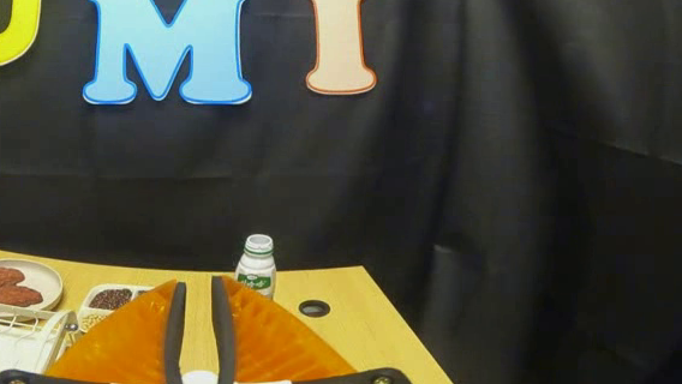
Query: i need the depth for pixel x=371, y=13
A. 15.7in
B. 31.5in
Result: B.
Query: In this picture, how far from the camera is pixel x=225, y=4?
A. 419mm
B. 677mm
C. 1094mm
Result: B.
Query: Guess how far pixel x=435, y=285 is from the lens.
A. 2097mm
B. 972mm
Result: B.
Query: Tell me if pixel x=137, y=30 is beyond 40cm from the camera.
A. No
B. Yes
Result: B.
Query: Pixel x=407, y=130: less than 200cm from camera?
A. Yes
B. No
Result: A.
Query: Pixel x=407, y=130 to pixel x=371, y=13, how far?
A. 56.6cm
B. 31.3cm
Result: B.
